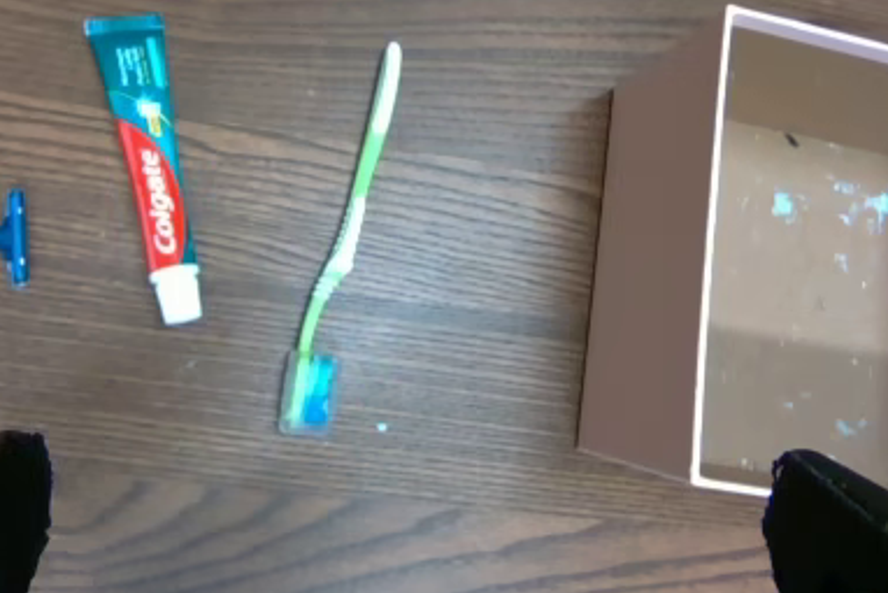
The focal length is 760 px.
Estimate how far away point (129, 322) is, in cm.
33.3
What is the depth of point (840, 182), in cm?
41.4
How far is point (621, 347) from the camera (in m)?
0.333
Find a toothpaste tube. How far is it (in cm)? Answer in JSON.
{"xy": [126, 40], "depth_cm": 34.6}
